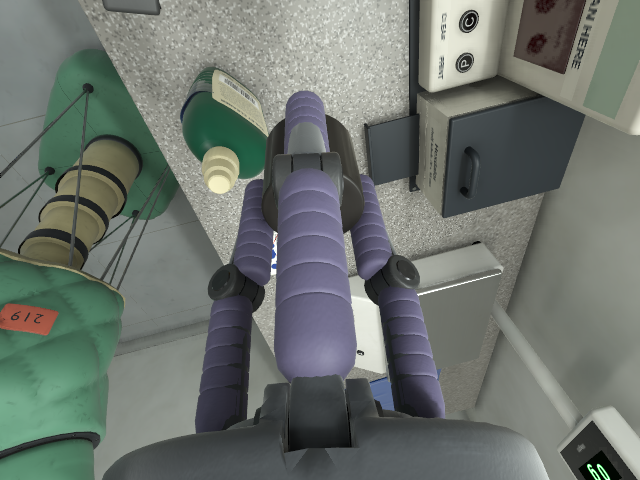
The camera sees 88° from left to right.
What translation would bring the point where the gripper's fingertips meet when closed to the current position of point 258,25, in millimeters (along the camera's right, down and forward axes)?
(-66, -224, 248)

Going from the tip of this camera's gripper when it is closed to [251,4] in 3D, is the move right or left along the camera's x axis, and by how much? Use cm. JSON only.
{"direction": "left", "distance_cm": 7.2}

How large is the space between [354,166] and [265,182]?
0.106 feet

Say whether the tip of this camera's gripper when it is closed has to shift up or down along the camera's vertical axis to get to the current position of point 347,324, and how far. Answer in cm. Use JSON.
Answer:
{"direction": "down", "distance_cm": 3.6}

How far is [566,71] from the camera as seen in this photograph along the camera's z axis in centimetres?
32.1

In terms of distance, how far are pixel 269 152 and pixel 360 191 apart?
39 millimetres

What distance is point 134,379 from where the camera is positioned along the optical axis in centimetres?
187.3

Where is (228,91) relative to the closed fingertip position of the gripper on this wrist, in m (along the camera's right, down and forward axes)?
(-0.092, -0.134, 0.217)

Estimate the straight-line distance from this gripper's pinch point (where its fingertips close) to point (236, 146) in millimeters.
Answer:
190

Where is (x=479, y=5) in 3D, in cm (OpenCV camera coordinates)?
(17.7, -26.0, 36.6)

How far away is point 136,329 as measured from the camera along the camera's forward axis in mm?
2023

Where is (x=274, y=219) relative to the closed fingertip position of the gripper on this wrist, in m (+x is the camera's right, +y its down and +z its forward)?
(-0.013, 0.015, -0.008)

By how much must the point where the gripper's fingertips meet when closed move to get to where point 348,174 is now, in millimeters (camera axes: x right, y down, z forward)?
(14, 0, -20)

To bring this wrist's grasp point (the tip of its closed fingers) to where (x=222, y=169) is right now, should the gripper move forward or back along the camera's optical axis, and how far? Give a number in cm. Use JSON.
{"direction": "forward", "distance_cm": 13.2}

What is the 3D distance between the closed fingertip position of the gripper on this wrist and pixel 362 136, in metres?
0.388

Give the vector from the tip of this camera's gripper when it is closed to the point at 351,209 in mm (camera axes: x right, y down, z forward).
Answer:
(16, 11, -10)

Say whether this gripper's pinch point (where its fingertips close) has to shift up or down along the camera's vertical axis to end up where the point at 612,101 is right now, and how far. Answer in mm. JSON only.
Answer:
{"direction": "up", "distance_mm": 97}

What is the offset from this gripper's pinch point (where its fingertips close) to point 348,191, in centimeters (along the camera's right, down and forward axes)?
(1.4, 0.6, -1.7)

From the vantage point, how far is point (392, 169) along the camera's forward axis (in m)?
0.517

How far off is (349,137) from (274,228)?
0.047 meters
